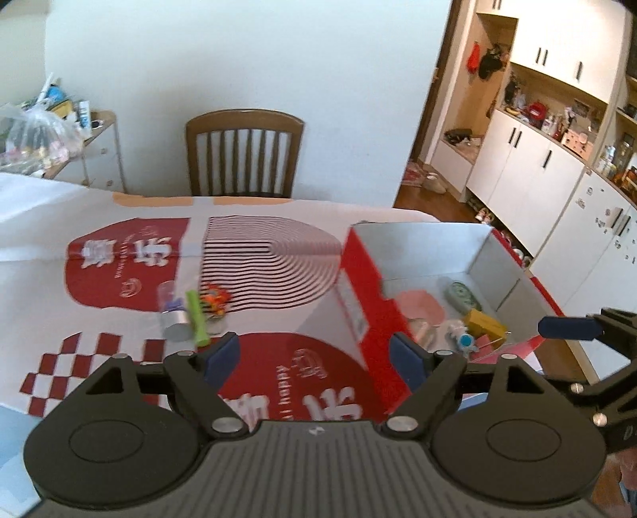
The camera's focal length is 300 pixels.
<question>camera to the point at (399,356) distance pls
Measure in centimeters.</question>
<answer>That's 12 cm.</answer>
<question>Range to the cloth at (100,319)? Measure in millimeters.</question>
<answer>It's about 316 mm away.</answer>
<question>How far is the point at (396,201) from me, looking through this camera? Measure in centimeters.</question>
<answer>233 cm.</answer>
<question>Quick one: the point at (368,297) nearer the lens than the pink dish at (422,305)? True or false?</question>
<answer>true</answer>
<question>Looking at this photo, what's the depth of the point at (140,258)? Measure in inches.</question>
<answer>The depth is 16 in.</answer>
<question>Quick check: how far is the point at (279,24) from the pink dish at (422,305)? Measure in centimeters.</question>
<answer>Best guess: 104 cm.</answer>
